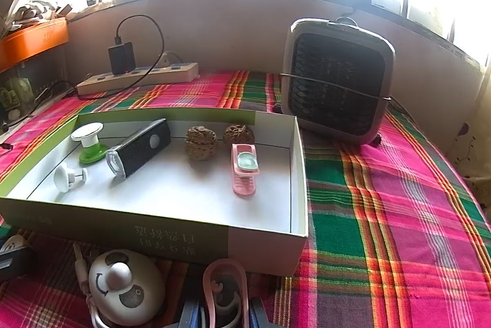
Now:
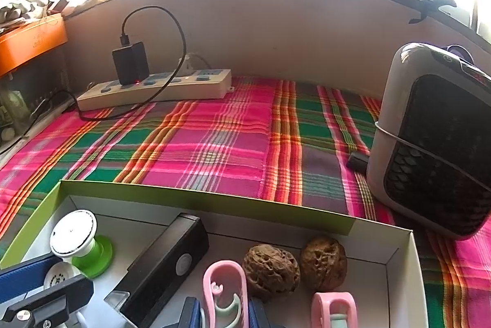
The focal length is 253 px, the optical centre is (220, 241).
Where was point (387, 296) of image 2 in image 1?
[289, 160]
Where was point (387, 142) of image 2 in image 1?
[286, 80]
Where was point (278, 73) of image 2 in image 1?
[236, 65]
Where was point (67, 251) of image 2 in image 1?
[85, 134]
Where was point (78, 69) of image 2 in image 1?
[75, 65]
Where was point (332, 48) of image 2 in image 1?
[278, 43]
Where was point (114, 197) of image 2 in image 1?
[114, 121]
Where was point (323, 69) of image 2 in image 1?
[271, 60]
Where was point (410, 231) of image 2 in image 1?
[295, 117]
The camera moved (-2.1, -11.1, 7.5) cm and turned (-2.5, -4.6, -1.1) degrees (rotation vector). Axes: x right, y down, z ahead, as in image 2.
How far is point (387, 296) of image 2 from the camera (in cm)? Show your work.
Match in image 1: (289, 160)
Lens distortion: too large to triangulate
Depth ≈ 12.5 cm
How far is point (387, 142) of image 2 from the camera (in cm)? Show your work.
Match in image 1: (286, 80)
Lens distortion: too large to triangulate
Depth ≈ 13.2 cm
